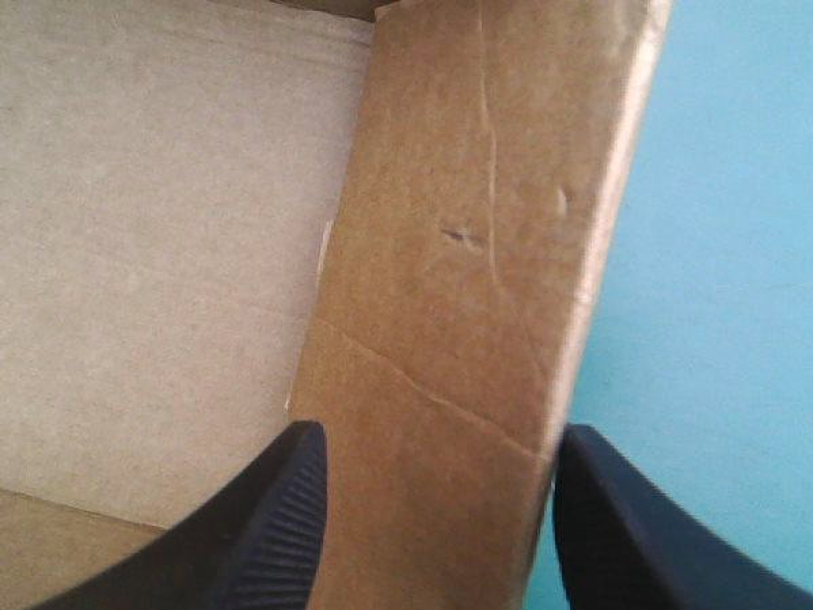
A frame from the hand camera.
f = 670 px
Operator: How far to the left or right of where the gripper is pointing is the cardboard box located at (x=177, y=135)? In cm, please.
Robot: 8.5 to the left
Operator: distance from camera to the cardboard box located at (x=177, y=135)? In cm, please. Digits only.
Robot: 22.0
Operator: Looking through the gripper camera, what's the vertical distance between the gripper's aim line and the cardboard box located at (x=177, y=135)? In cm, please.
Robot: 4.4 up
